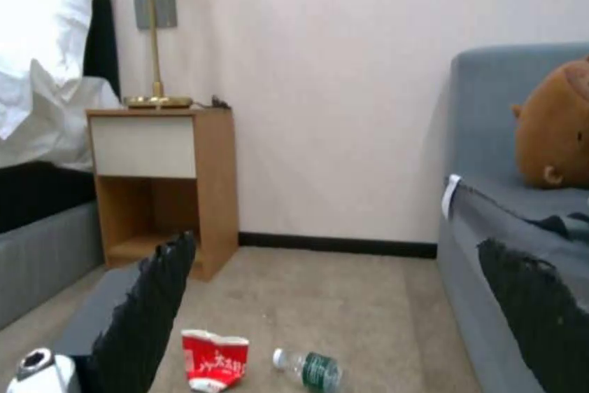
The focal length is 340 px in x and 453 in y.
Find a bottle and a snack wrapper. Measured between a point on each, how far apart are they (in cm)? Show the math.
Bottle: pixel (312, 369), depth: about 70.7 cm
Snack wrapper: pixel (216, 359), depth: about 74.8 cm
Gap in the image plane: about 21.1 cm
Depth gap = 74.8 - 70.7 = 4.1 cm
Straight-line distance = sqrt(gap in the image plane^2 + depth gap^2) = sqrt(21.1^2 + 4.1^2) = 21.5 cm
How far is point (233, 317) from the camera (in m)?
0.98
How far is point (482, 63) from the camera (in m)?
1.07
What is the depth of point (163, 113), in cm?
106.3
